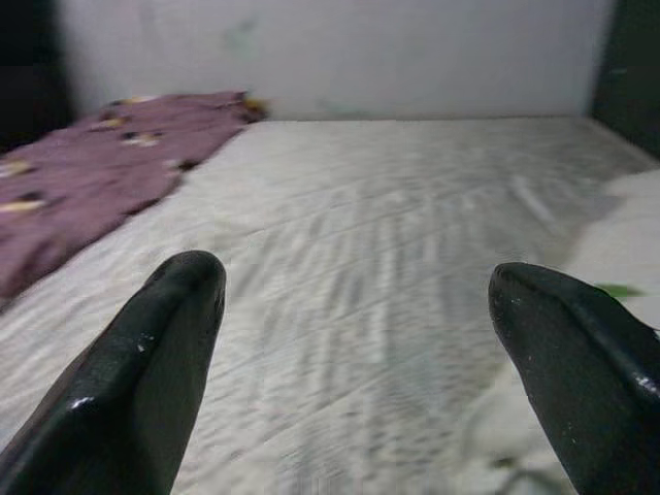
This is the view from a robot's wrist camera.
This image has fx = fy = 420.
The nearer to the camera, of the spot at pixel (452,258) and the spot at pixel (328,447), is the spot at pixel (328,447).
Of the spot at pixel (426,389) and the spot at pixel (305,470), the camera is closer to the spot at pixel (305,470).
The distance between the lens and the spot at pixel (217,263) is 9.6 cm.
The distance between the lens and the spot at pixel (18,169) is 108.9 cm.
